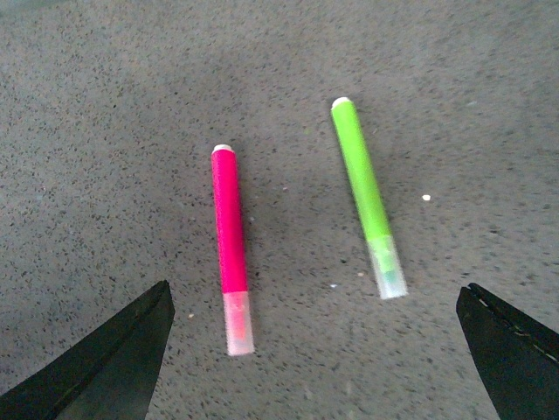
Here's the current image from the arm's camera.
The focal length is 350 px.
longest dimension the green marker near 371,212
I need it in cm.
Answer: It measures roughly 12.7cm.
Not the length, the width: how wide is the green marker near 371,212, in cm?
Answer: About 1.5cm, judging by the image.
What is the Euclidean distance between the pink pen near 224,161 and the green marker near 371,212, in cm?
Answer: I'd say 9.7cm.
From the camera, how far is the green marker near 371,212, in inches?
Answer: 8.1in, roughly.
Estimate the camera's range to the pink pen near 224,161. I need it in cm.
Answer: The camera is 22.3cm from the pink pen near 224,161.
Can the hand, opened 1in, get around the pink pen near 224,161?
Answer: yes
